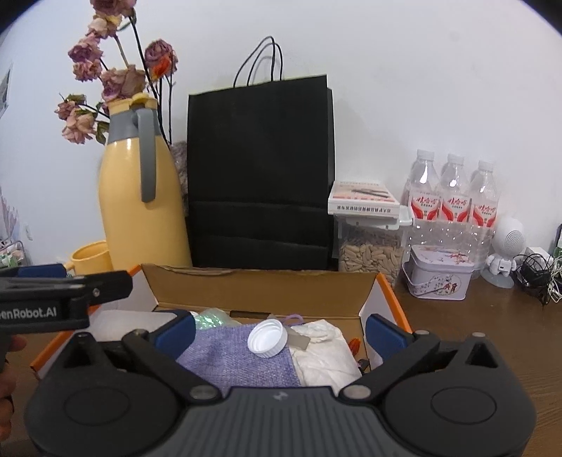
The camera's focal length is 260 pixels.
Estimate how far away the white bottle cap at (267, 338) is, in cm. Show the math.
True size ≈ 3.0 cm
Edge pixels: (256, 355), (280, 321)
Size in the image = √((280 − 256)² + (355 − 321)²) = 42 px
Depth = focal length × true size / size in the image = 260 × 3.0 / 42 = 18.6 cm
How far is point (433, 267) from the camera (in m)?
0.35
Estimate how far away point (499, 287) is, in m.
0.37
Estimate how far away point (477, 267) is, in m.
0.41
